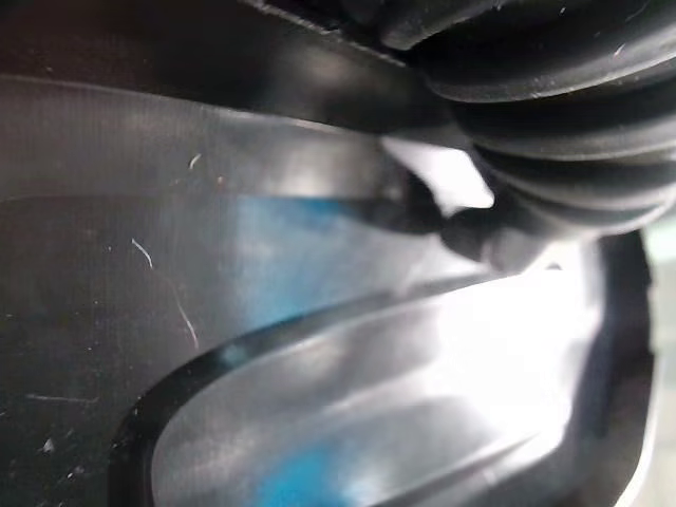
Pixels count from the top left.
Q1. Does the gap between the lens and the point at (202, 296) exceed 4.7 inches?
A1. no

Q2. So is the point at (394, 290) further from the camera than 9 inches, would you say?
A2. no

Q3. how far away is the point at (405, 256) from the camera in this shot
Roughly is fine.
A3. 4 inches

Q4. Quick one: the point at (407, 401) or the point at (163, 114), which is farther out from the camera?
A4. the point at (407, 401)

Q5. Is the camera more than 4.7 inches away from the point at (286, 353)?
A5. no

